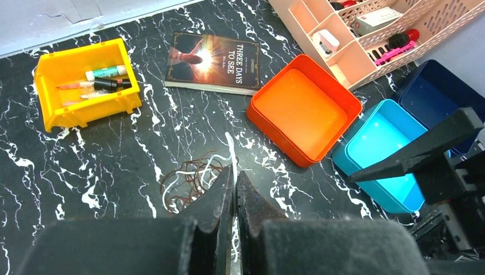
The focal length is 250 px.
**To get the peach file rack located at x=437, y=17 over to the book, would it have to go right or left in the image?
A. right B. left**
B.

**Moving the orange tray located at x=303, y=109 horizontally to reach the book: right or left?
A. right B. left**
B.

**Taking the peach file rack located at x=437, y=17 as the starting point, is the orange tray located at x=303, y=109 up or down in the frame?
A. up B. down**
B.

**To head to the orange tray located at x=303, y=109, should the book move down or up in the image?
A. down B. up**
A.

